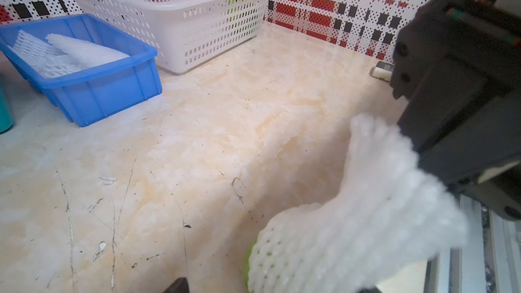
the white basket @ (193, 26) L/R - Left
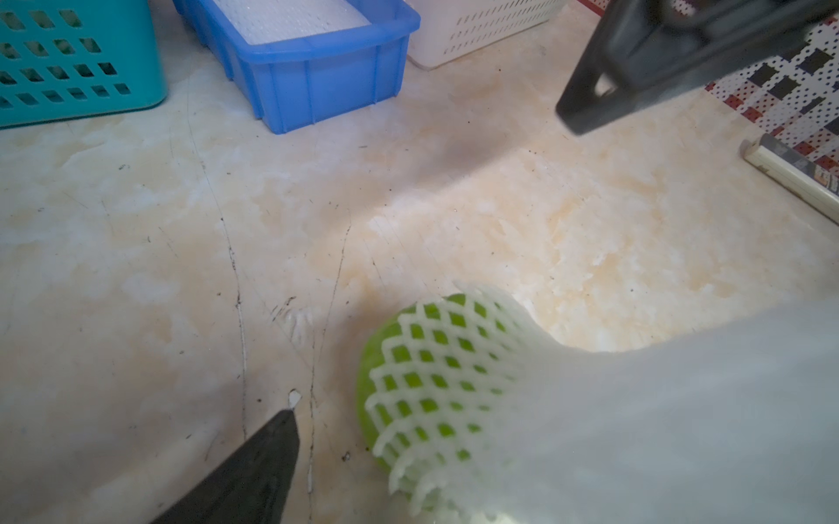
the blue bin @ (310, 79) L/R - Left
